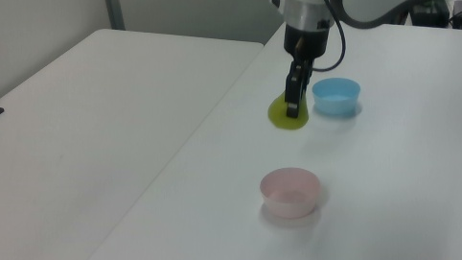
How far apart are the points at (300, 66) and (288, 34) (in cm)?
5.9
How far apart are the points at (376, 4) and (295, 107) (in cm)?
28.9
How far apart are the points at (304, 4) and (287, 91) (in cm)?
15.3
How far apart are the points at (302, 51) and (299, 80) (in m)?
0.05
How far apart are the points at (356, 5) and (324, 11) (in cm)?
12.3
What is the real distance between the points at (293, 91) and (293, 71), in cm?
3.5
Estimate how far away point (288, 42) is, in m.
0.99
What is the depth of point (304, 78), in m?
1.03
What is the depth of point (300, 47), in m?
0.98
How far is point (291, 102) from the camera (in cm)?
102.7
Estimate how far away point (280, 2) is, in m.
0.98
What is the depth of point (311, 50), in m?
0.98
